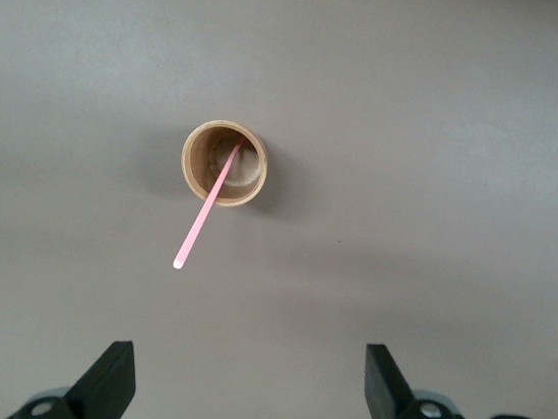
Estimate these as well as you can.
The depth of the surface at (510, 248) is 0.513 m.
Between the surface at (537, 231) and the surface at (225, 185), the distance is 0.409 m.
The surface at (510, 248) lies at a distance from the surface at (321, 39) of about 0.363 m.
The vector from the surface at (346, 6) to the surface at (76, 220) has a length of 0.426 m.
